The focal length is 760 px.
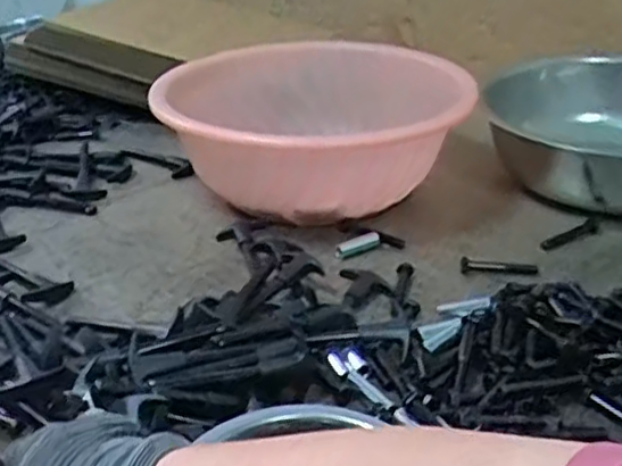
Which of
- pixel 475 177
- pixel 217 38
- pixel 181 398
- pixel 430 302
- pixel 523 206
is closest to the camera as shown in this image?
pixel 181 398

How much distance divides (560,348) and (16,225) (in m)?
0.634

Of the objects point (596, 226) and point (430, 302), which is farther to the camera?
point (596, 226)

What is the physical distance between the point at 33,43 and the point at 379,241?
2.367 feet

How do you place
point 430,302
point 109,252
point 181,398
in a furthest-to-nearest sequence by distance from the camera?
point 109,252
point 430,302
point 181,398

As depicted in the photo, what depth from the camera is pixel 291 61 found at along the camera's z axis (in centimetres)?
104.7

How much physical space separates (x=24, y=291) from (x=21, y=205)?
225 millimetres

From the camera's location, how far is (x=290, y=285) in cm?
75.1

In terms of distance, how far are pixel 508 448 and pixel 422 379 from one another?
0.991 feet

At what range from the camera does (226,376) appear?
591 mm

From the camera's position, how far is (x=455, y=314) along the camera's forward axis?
0.703 metres

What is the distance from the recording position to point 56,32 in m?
1.189

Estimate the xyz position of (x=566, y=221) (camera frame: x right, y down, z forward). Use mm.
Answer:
(311, -15, 939)

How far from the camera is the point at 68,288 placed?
0.767 m

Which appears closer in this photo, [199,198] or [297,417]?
[297,417]

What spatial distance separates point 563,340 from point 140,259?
450 mm

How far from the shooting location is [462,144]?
112.9 centimetres

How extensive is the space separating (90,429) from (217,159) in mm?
467

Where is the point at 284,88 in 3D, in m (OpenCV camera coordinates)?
(-0.037, -0.206, 1.081)

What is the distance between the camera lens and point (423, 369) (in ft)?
2.071

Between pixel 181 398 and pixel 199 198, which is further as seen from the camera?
pixel 199 198

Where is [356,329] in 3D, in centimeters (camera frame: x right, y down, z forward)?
(3.9, 8.4, 66.4)

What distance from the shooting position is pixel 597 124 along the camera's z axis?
1089 millimetres
